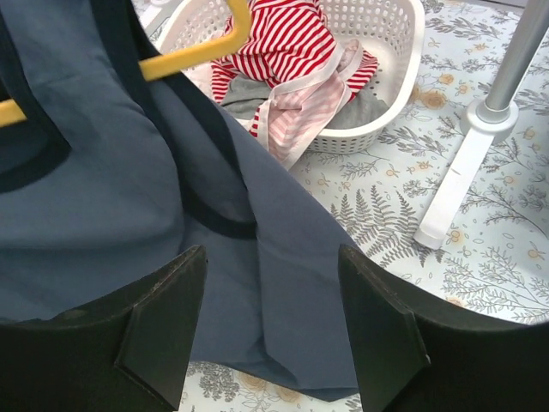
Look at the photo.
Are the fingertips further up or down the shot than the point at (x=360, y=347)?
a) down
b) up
b

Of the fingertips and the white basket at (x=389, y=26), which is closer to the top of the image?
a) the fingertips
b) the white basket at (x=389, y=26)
b

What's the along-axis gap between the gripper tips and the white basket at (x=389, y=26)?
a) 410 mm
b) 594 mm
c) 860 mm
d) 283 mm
a

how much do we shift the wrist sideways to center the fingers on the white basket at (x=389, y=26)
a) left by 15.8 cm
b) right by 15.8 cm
b

